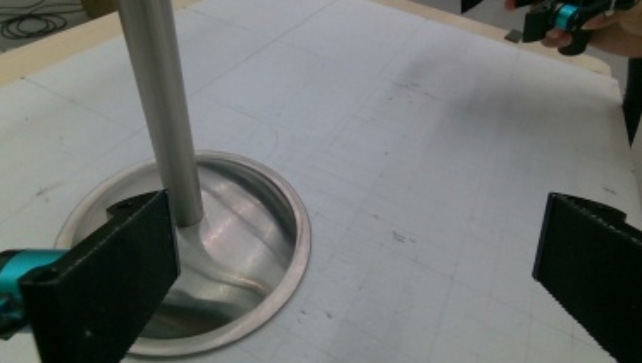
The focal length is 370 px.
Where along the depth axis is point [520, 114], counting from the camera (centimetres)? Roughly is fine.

Roughly 38 cm.

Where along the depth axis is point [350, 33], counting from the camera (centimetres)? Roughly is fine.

Roughly 46 cm.

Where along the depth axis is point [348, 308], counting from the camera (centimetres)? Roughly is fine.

Roughly 21 cm.

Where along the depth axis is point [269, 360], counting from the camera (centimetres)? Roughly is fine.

Roughly 18 cm.

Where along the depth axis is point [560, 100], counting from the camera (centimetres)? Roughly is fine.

Roughly 41 cm.

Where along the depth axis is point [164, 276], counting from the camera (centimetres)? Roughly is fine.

Roughly 8 cm.

